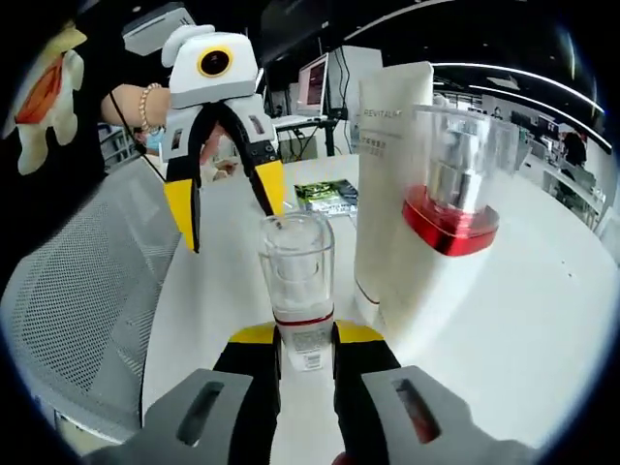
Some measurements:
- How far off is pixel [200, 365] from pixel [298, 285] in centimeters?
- ~14.9 centimetres
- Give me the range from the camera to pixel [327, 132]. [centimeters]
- ~80.4 centimetres
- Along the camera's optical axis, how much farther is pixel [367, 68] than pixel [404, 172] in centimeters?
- ~318.1 centimetres
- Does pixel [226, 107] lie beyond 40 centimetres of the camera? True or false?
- False
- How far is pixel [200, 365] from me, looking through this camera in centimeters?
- ~13.6 centimetres
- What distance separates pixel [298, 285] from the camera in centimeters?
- ~7.5 centimetres
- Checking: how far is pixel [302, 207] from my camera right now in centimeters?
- ~35.3 centimetres
